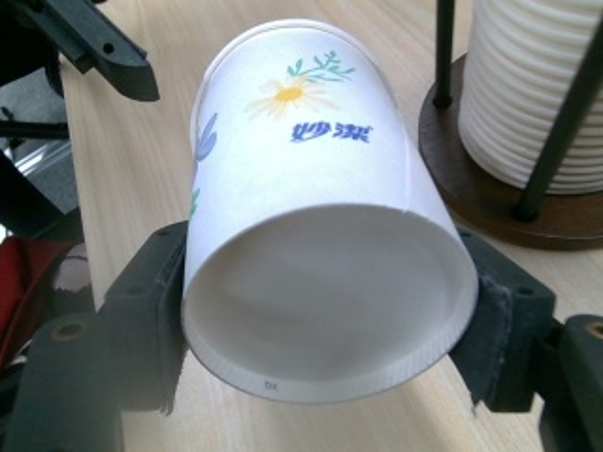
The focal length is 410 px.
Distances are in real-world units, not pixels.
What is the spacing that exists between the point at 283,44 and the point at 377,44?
157mm

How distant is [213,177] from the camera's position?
0.07 metres

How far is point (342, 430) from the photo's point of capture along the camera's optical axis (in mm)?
160

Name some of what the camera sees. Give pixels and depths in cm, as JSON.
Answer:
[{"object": "paper cup", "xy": [317, 217], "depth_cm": 5.4}]

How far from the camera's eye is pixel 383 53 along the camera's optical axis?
229mm

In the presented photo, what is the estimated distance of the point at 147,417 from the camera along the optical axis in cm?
18.1

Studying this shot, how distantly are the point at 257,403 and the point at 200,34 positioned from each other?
0.794ft

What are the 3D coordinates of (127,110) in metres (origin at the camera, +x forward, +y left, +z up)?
(0.270, 0.119, 0.079)

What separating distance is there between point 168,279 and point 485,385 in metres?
0.06

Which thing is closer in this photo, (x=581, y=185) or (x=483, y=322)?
(x=483, y=322)

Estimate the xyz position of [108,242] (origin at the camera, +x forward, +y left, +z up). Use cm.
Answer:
(22.7, 11.1, -0.9)

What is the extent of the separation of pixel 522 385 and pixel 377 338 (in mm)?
25

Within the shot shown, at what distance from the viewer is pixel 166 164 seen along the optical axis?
240 mm

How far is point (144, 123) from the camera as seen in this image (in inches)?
10.26

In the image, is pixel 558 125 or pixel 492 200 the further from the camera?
pixel 492 200

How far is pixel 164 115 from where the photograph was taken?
0.847 feet

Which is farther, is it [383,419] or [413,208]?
[383,419]

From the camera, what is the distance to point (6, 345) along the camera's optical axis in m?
0.24
